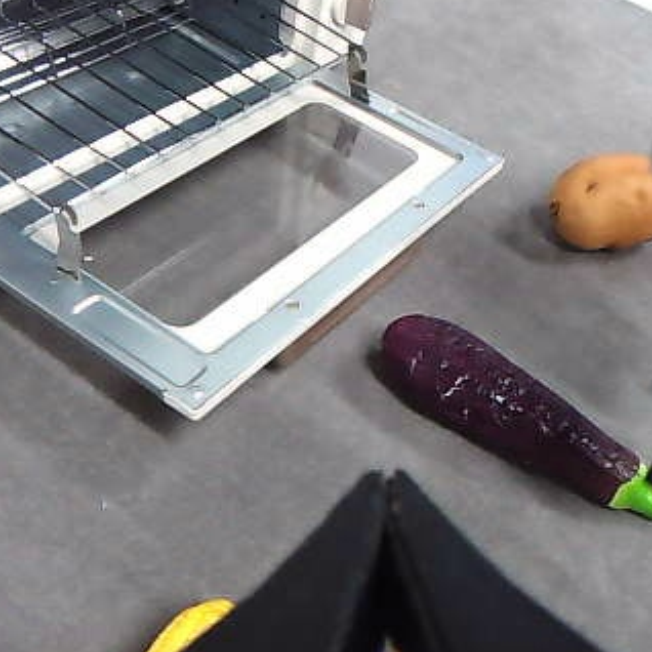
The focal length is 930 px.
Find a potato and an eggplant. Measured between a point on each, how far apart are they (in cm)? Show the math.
Potato: pixel (618, 210), depth ~ 59.3 cm
Eggplant: pixel (443, 370), depth ~ 48.2 cm
Difference in the image plane ~ 15.2 cm
Depth difference = 59.3 - 48.2 = 11.1 cm
Distance = sqrt(difference in the image plane**2 + depth difference**2) = sqrt(15.2**2 + 11.1**2) = 18.8 cm
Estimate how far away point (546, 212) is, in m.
0.65
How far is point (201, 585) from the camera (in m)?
0.40
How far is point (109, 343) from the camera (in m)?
0.42
